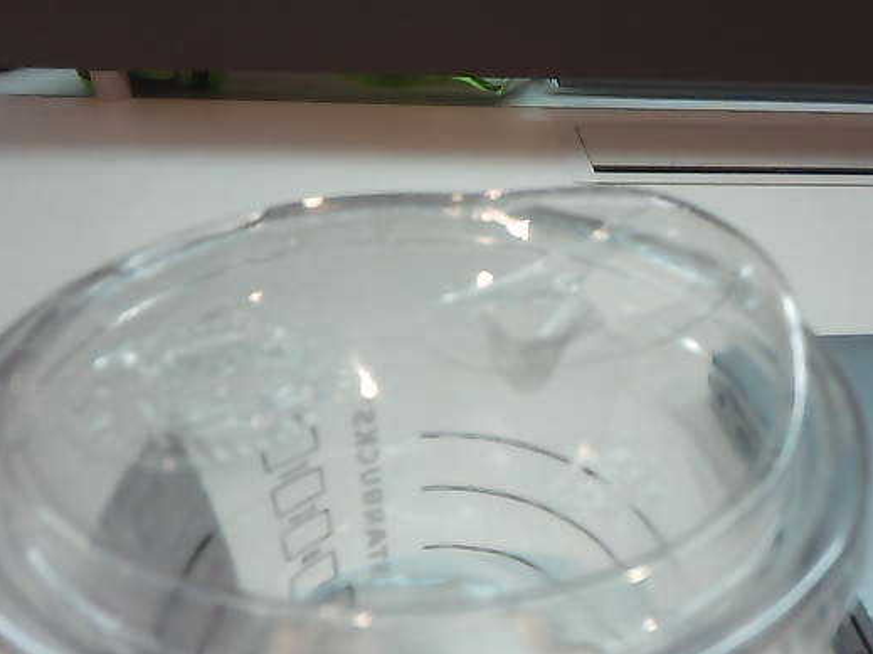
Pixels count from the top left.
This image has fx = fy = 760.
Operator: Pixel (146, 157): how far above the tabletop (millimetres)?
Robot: 0
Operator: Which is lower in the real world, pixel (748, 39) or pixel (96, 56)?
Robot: pixel (96, 56)
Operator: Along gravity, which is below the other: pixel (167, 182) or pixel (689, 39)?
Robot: pixel (167, 182)
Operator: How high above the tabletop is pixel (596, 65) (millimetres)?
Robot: 29
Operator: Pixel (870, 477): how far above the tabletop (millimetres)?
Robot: 22
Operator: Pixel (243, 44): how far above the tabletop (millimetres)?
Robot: 34
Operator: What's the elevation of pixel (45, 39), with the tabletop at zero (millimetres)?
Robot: 33
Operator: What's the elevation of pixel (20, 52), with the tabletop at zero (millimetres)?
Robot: 25
